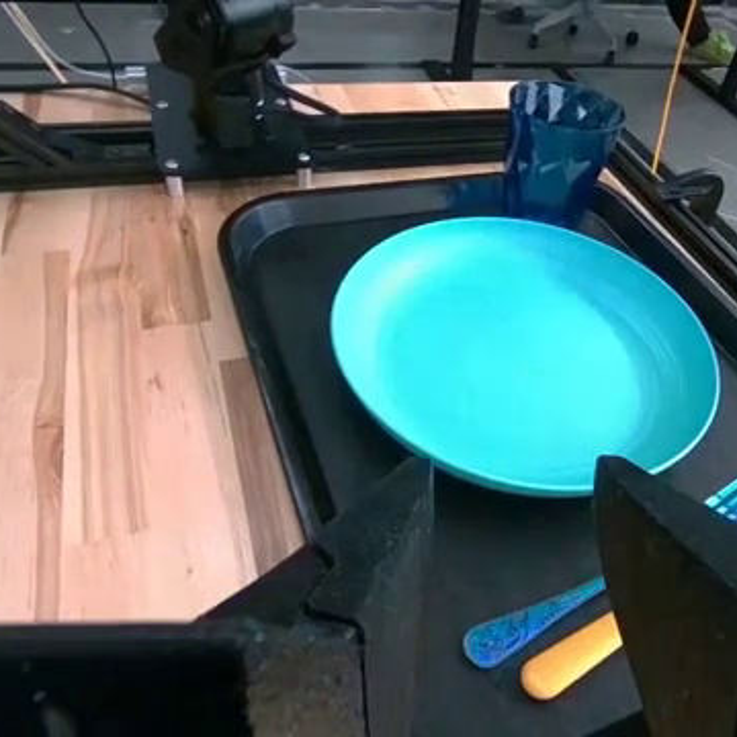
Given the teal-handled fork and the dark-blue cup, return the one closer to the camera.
That would be the teal-handled fork.

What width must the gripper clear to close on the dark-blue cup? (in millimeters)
Best guess: 78 mm.

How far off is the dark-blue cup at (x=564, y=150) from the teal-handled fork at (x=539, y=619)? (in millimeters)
333 mm

